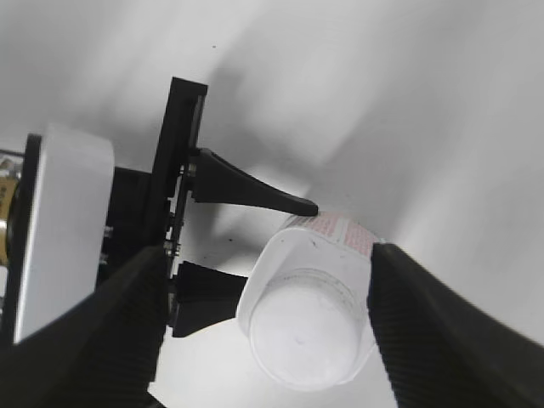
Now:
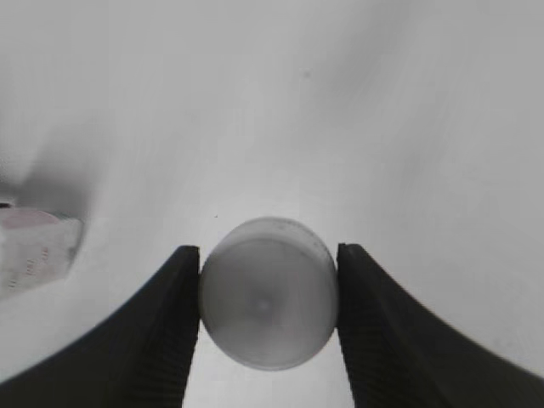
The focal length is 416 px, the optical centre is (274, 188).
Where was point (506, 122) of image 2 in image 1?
out of view
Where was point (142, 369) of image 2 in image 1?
on the gripper
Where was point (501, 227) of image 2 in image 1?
out of view
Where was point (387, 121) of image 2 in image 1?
out of view
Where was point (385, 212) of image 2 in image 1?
out of view
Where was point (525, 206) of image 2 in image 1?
out of view
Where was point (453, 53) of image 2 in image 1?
out of view
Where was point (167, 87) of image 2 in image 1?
out of view
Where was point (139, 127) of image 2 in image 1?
[530, 163]
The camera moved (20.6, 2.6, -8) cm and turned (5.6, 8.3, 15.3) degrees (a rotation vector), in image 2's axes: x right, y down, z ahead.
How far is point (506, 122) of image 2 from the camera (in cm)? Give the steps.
Match in image 1: out of view, so can't triangulate
Depth ≈ 31.3 cm
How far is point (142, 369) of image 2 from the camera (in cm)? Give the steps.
Match in image 1: it moves with the camera, so can't triangulate
Depth ≈ 6.8 cm
